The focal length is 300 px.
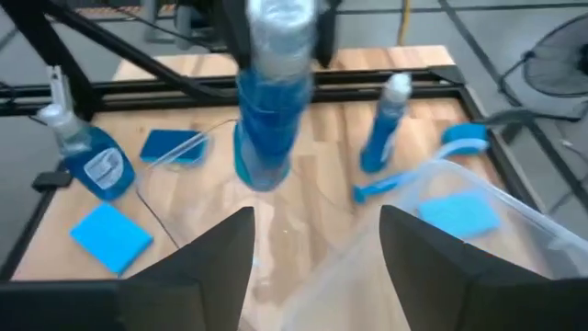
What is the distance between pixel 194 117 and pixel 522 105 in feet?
6.508

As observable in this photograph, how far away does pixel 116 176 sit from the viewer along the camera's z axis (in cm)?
45.5

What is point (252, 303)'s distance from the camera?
37.5 cm

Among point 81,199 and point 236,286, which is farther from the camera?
point 81,199

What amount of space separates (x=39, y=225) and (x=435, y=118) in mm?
687

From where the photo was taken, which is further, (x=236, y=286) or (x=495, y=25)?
(x=495, y=25)

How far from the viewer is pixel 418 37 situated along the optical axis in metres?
2.278

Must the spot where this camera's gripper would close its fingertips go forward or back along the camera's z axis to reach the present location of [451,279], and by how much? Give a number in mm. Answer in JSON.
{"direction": "back", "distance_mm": 43}

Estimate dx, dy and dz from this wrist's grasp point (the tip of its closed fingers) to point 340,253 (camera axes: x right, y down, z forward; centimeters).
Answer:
(5.8, 9.9, 30.4)

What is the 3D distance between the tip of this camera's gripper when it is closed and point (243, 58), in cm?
7.2

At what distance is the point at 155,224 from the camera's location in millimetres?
443

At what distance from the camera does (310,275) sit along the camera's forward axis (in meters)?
0.396

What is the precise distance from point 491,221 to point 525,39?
2529 mm

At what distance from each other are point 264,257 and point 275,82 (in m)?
0.320

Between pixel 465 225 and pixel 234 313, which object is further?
pixel 465 225

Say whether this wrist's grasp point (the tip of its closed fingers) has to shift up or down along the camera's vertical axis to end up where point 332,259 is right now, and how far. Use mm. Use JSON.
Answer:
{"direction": "down", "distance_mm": 107}

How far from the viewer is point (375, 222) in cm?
44.0

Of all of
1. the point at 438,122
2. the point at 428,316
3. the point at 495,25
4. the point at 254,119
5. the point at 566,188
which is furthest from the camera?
the point at 495,25

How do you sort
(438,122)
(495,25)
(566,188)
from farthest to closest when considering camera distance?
(495,25)
(566,188)
(438,122)

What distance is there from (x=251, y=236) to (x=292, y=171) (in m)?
0.401

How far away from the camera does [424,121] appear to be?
0.557m

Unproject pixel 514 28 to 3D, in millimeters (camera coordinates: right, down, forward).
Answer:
(1749, -1098, 2319)

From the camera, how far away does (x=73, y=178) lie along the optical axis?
1.632 ft

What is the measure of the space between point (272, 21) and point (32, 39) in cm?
55.1

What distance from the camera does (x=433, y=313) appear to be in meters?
0.074

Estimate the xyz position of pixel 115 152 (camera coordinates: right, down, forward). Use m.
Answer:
(-0.264, -0.024, 0.445)

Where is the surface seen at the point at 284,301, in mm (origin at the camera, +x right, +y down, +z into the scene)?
(-9, 168, 377)
